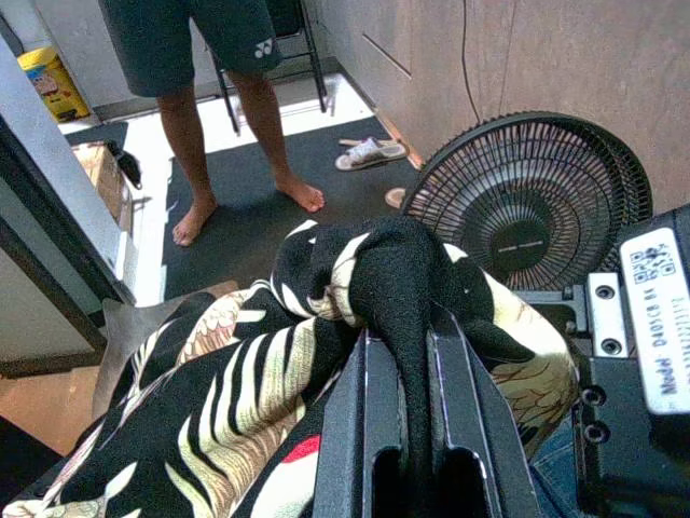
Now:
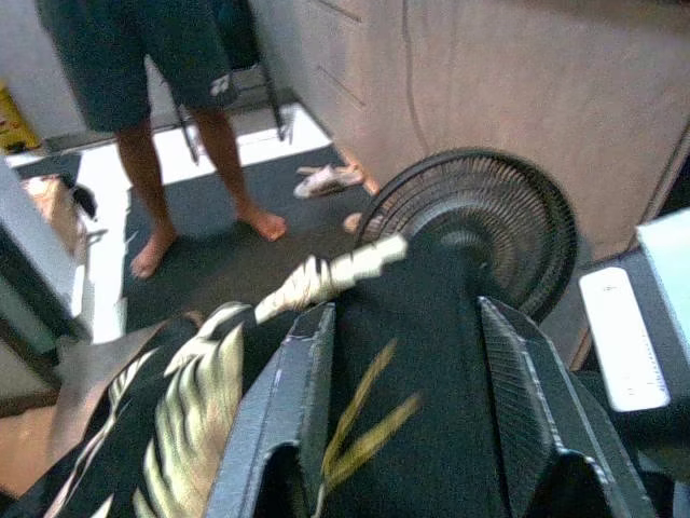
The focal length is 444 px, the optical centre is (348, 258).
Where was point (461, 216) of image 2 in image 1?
[516, 188]
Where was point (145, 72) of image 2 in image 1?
[188, 35]
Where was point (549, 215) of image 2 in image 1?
[617, 185]
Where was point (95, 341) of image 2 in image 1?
[137, 305]
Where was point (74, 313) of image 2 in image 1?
[118, 278]
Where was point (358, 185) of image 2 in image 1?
[401, 158]
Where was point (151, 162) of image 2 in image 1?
[193, 129]
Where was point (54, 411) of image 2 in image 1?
[99, 370]
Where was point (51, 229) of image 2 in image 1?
[97, 194]
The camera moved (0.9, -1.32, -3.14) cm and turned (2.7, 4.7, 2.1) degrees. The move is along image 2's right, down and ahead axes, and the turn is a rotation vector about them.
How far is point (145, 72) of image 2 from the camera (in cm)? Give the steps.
Match in image 1: (188, 35)
Lens distortion: small
Corrected for the turn = (188, 35) rotated by (-2.7, -4.7, -2.1) degrees = (142, 60)
Disparity in y = 60 − 72 = -12 px
Pixels from centre = 60 − 258 = -198 px
Depth = (focal length × move down − pixels from centre × move ahead) ÷ disparity = (444 × (-1.32) − (-198) × (-3.14)) ÷ (-12) = (-586.08 − 621.72) ÷ (-12) = -1207.8 ÷ (-12) = 100.6 cm
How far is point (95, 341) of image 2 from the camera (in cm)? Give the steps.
Match in image 1: (137, 305)
Lens distortion: small
Corrected for the turn = (137, 305) rotated by (-2.7, -4.7, -2.1) degrees = (91, 338)
Disparity in x = 91 − 95 = -4 px, too small to triangulate
Depth ≈ 103.0 cm
